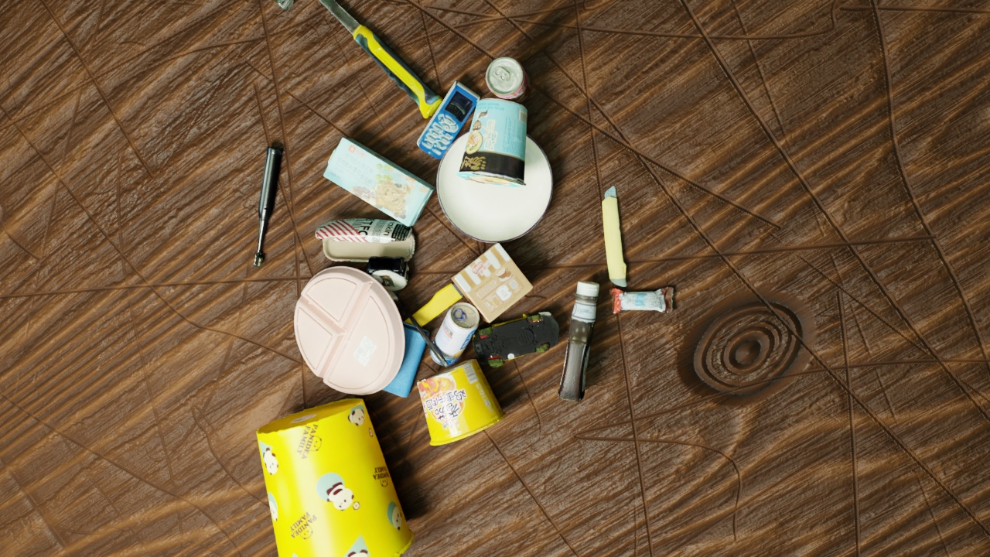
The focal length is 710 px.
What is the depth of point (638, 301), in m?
1.17
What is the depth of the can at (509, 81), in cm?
109.2
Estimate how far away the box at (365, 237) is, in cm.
120.8
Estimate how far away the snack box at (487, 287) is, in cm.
117.0
